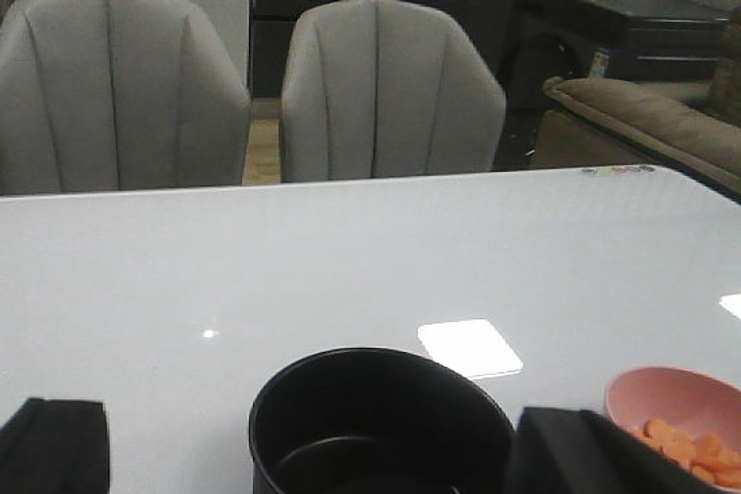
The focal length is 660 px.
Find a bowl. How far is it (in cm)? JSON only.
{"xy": [701, 405], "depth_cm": 53.3}
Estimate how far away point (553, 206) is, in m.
0.941
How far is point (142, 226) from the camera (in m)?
0.801
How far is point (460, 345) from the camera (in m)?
0.645
